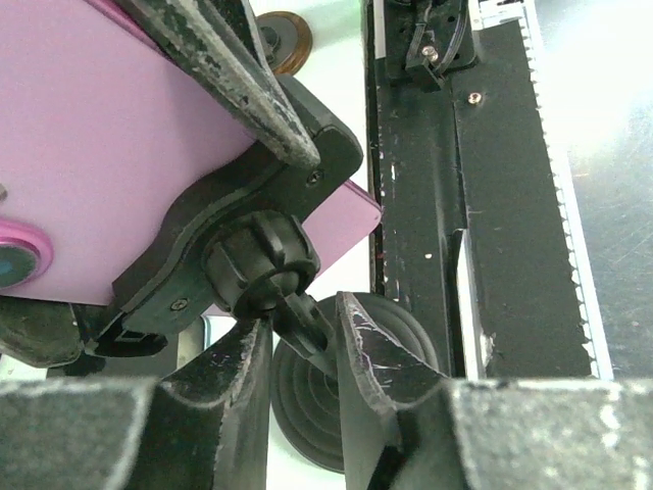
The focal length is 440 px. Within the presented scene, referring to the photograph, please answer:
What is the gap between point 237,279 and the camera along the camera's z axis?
10.8 cm

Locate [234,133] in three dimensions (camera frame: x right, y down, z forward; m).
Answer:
(-0.021, -0.025, 0.099)

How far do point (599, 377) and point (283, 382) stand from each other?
242 mm

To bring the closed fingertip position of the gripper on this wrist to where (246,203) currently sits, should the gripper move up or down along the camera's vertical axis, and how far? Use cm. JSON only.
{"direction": "up", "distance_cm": 2.8}

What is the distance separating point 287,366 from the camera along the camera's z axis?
84 millimetres

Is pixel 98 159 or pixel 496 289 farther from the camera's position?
pixel 496 289

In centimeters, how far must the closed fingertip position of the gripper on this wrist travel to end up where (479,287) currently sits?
17.3

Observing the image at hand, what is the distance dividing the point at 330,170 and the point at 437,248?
20.5 cm

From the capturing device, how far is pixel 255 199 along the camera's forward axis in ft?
0.350

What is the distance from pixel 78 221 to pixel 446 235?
25.3 centimetres

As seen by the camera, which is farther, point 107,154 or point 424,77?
point 424,77

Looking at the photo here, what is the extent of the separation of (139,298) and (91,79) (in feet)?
0.205

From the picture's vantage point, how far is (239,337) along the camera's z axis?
100 millimetres

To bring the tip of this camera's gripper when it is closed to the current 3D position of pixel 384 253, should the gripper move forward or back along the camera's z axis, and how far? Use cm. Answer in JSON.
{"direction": "forward", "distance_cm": 16.7}

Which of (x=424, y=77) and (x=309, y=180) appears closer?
(x=309, y=180)

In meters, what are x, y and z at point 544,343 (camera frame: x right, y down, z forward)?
(0.130, 0.059, 0.263)

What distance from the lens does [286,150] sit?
9.0 centimetres

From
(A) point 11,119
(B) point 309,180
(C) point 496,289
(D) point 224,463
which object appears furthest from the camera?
(C) point 496,289

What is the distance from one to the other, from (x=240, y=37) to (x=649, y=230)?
278mm

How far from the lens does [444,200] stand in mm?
317

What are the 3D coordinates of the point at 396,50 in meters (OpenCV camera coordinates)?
(0.058, -0.162, 0.367)

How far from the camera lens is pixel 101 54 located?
7.0 centimetres

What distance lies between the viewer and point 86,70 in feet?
0.232

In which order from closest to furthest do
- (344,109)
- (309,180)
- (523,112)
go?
(309,180) → (523,112) → (344,109)

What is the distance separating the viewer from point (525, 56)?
336 mm

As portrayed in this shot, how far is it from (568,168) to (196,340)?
29.1 centimetres

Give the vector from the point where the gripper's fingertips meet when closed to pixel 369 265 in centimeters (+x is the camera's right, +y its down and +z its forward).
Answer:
(3.7, -0.3, 16.9)
